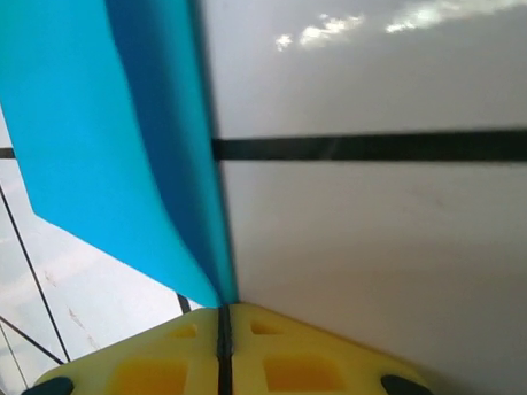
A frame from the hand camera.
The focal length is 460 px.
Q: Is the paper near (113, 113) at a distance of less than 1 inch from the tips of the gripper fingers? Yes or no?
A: no
